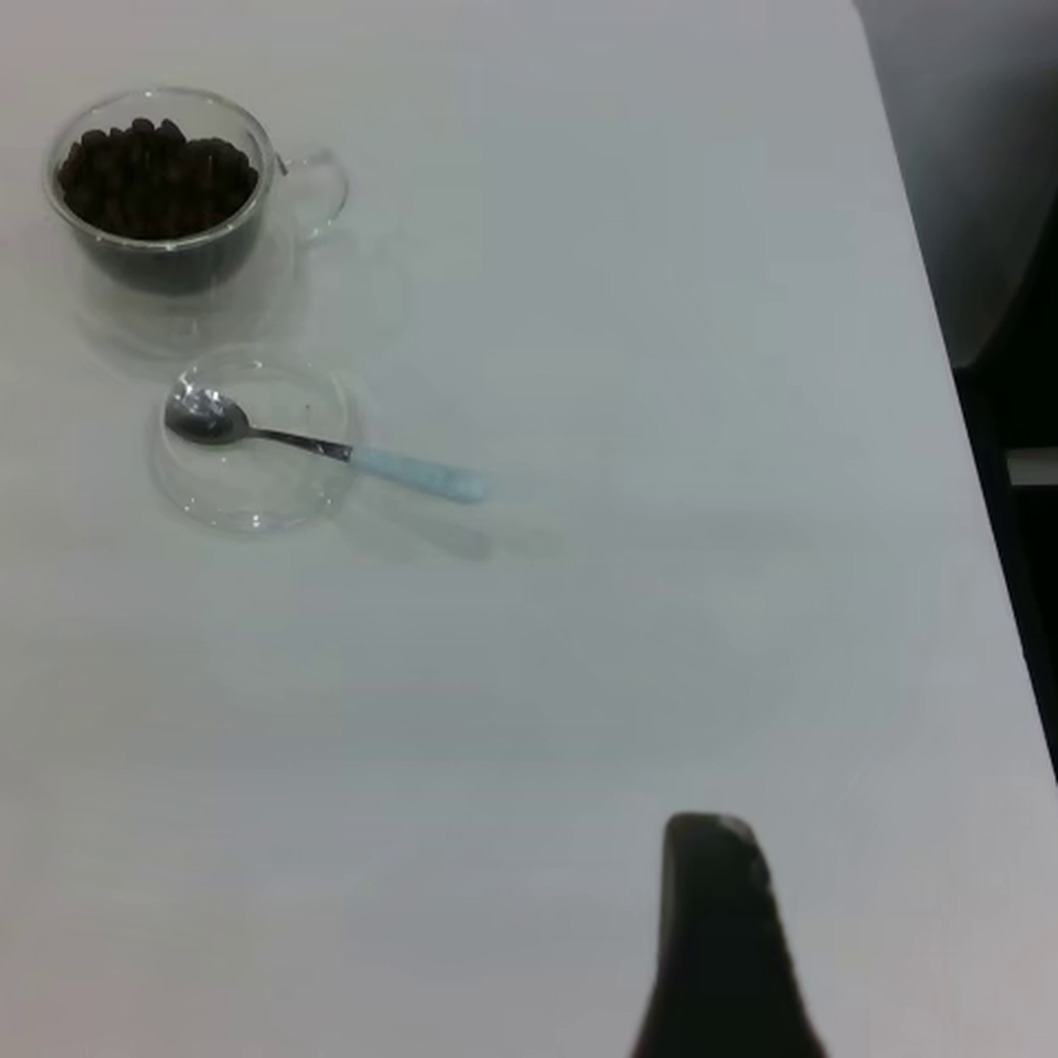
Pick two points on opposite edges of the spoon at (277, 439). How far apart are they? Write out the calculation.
True size ≈ 13.2 cm
Opposite edges: (167, 404), (474, 502)
Size in the image = √((474 − 167)² + (502 − 404)²) = 322 px
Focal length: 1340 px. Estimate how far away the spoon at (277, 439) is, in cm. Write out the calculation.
Depth = focal length × true size / size in the image = 1340 × 13.2 / 322 = 54.9 cm
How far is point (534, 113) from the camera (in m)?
0.657
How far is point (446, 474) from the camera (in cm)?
54.5
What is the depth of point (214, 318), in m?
0.578
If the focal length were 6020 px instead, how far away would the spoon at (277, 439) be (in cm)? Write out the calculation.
Depth = focal length × true size / size in the image = 6020 × 13.2 / 322 = 246.8 cm
